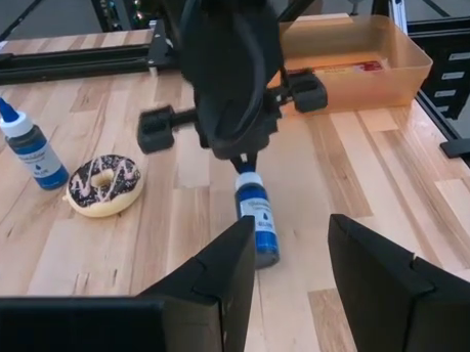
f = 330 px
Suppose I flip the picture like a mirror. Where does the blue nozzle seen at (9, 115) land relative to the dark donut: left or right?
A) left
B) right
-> B) right
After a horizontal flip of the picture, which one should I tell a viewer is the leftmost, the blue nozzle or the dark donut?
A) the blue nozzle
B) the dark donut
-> B) the dark donut
